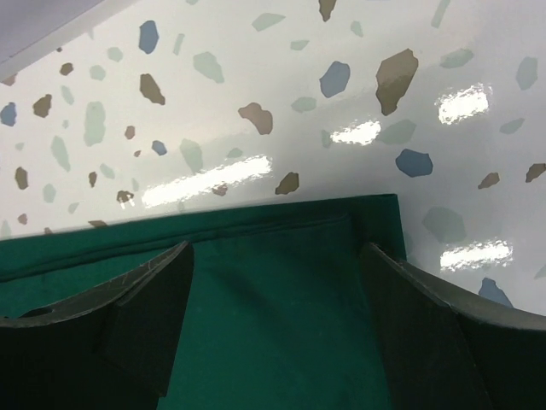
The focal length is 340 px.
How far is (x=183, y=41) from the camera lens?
6.55 inches

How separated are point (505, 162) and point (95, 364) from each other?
15.8 centimetres

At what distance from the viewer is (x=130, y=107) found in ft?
0.608

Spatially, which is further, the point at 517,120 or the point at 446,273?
the point at 446,273

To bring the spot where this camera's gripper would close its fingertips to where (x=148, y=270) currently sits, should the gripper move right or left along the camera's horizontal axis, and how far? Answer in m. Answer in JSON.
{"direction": "left", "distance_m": 0.041}

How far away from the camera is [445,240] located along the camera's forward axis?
6.01 inches

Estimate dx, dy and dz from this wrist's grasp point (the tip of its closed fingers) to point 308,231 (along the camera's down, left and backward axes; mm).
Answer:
(-8, -15, -11)

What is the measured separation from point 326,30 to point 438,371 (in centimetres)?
13.6

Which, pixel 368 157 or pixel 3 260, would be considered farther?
pixel 3 260

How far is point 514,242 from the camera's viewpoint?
0.473 feet

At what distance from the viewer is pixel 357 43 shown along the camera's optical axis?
0.471 ft

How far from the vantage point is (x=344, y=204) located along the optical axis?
0.161 m

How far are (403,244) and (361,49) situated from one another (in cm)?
9.0

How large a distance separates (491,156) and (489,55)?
4.0cm

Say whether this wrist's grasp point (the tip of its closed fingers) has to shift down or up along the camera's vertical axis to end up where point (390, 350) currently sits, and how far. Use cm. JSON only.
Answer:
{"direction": "down", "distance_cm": 2.9}

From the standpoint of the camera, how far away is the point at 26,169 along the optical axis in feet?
0.732

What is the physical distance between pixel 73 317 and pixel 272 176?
0.116 metres

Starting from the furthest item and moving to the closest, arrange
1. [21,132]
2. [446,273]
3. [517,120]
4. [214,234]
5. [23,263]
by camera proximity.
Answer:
[23,263] → [21,132] → [214,234] → [446,273] → [517,120]

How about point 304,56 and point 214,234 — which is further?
point 214,234

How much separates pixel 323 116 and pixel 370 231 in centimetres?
5.8

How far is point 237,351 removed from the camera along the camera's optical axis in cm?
20.1

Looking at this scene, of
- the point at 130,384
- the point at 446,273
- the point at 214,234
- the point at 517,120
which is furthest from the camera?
the point at 214,234

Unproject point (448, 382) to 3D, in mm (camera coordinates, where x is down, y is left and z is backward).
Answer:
(38, -37, -73)

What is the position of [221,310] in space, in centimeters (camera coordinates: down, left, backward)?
(5.9, 3.4, -19.6)

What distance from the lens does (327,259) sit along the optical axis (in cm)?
16.2

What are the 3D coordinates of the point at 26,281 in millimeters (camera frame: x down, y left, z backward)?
(47, 169, -221)

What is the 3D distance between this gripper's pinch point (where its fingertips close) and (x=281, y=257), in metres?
0.022
